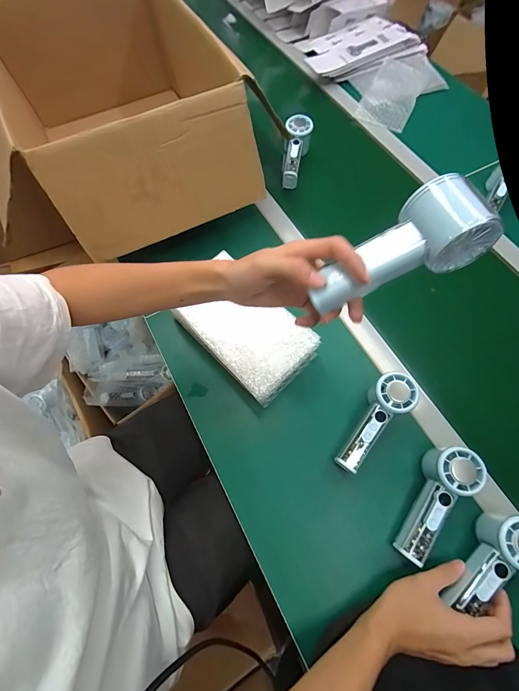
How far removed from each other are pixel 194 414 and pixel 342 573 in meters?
0.292

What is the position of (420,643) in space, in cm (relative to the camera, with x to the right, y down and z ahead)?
(17.1, 31.6, 32.6)

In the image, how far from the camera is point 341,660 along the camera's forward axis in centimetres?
31.5

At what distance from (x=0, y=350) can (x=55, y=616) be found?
0.206 m

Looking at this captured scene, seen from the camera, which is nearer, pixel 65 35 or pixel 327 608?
pixel 327 608

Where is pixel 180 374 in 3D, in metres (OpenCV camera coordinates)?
(-0.128, 0.047, 0.497)

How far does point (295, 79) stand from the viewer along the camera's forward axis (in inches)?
36.53

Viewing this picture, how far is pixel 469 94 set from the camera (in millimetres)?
785

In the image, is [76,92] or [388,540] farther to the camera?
[76,92]

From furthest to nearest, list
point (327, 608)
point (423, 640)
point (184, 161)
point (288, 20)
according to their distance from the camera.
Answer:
point (288, 20) → point (184, 161) → point (327, 608) → point (423, 640)

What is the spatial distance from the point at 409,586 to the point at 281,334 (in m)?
0.345

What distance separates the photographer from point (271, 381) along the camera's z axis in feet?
1.397

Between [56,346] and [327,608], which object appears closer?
[56,346]

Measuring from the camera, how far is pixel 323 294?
275 mm

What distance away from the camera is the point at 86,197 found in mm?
441

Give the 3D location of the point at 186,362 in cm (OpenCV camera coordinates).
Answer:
(-12.1, 2.8, 51.1)

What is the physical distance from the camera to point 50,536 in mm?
243

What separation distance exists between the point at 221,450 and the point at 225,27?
139.4 cm

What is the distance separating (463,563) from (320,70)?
1.024 metres

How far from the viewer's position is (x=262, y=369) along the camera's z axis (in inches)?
17.17

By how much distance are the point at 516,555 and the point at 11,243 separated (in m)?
0.797

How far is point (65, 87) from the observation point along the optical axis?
2.243 feet

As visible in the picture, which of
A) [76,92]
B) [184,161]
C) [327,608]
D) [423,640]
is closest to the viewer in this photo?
[423,640]
